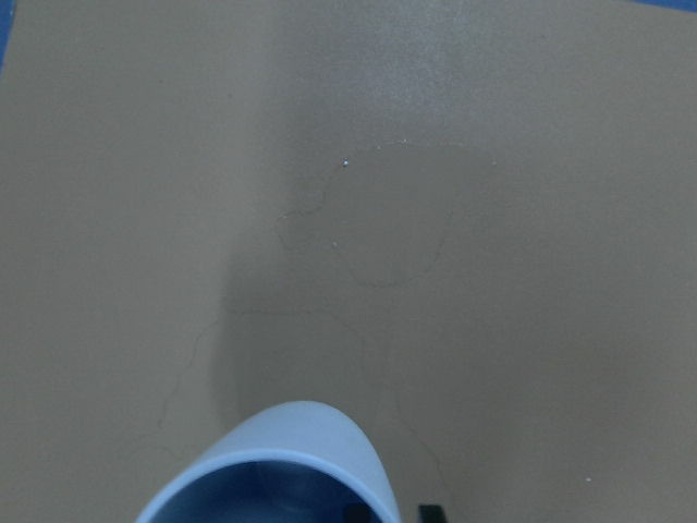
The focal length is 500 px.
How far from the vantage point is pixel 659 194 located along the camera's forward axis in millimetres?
242

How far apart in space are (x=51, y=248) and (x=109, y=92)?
83 mm

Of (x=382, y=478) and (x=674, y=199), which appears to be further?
(x=674, y=199)

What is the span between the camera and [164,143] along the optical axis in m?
0.249

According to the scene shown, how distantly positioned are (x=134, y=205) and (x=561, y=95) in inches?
8.53

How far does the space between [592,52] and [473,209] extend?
97 millimetres

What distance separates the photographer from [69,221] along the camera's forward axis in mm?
249

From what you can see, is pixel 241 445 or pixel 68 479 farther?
pixel 68 479

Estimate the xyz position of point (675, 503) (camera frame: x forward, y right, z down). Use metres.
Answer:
(0.237, 0.155, 0.116)

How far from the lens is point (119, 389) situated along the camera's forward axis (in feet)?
0.806

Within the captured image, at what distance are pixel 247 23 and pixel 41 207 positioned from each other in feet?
0.452

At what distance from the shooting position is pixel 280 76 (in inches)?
9.81

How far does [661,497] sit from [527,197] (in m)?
0.156

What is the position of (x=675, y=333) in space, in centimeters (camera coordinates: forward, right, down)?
(24.0, 15.7, 3.6)

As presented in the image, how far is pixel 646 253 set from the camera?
0.792 ft

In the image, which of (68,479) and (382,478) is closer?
(382,478)

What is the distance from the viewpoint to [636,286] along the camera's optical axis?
9.49 inches

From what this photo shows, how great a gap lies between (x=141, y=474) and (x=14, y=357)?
85mm

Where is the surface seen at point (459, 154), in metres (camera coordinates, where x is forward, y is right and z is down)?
(0.245, 0.054, -0.051)

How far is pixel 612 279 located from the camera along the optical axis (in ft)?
0.792

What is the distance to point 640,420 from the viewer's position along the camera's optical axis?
0.239 metres
